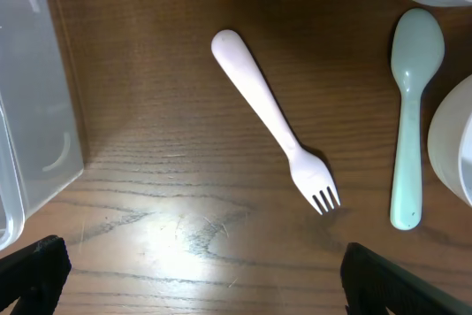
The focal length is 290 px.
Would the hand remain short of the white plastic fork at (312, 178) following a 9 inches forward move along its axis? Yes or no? No
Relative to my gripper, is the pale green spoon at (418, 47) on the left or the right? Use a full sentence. To center on the pale green spoon at (418, 47), the arm must translate right.
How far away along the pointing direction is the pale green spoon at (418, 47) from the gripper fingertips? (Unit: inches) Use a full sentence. The gripper's remaining advance to be level with the pale green spoon at (418, 47) is 5.2 inches.
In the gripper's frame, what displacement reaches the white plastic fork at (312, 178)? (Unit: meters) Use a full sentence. Shift 0.083 meters to the right, 0.032 meters down and 0.119 meters forward.
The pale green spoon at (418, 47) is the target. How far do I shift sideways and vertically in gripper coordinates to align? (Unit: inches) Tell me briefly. It's 5.7 inches to the right and 2.3 inches up.
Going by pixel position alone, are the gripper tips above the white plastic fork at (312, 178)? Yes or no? No.
